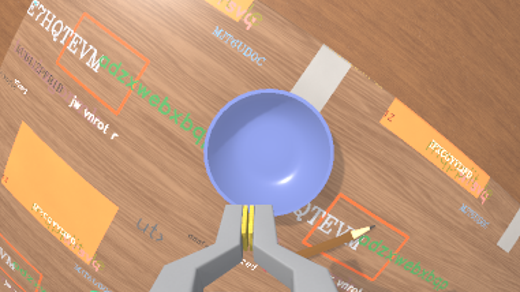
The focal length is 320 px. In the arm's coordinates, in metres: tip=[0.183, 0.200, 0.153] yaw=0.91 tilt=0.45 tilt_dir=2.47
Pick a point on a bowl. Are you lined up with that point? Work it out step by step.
Bowl: pixel (269, 150)
Spot straight below the gripper: (259, 154)
Error right in the picture: about 0.009 m
Error up in the picture: about 0.003 m
Picture right, in the arm's axes = (cos(yaw), sin(yaw)) = (cos(0.91), sin(0.91)) = (0.614, 0.790)
Picture up, in the arm's axes = (-sin(yaw), cos(yaw)) = (-0.790, 0.614)
Move = error right * picture right + error up * picture up = 0.009 * (0.614, 0.790) + 0.003 * (-0.790, 0.614) = (0.003, 0.009) m
Goal = tip + move = (0.183, 0.200) + (0.003, 0.009) = (0.186, 0.209) m
Length of the move = sqrt(0.003^2 + 0.009^2) = 0.009 m
Lined up (within 0.02 m)? 0.009 < 0.02, so yes
